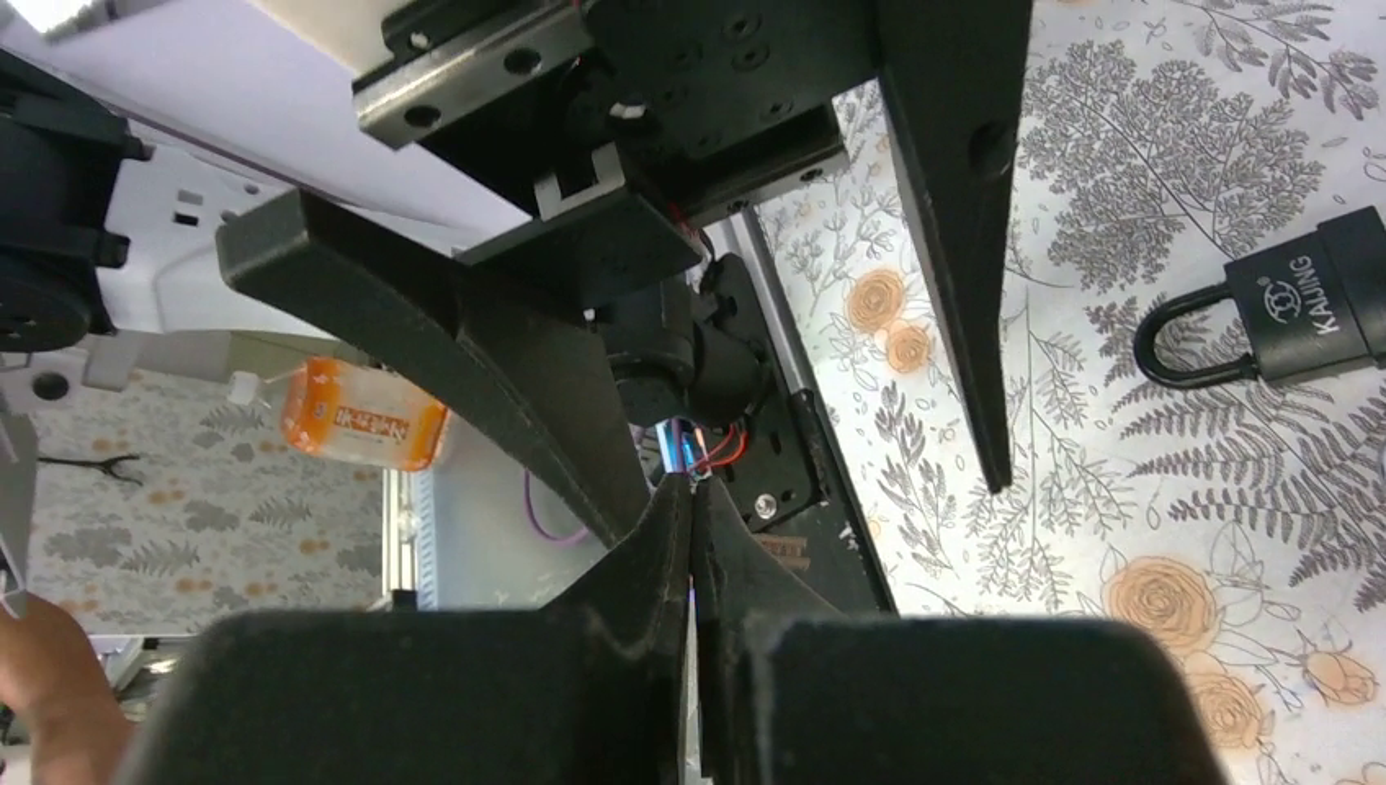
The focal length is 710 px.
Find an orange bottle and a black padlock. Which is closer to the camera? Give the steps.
Orange bottle: pixel (358, 417), depth ~ 69.8 cm
Black padlock: pixel (1306, 287), depth ~ 25.9 cm
Depths: 25.9 < 69.8
Closer to the camera: black padlock
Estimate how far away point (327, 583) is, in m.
1.946
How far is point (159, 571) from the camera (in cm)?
172.1
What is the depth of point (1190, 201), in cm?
31.7
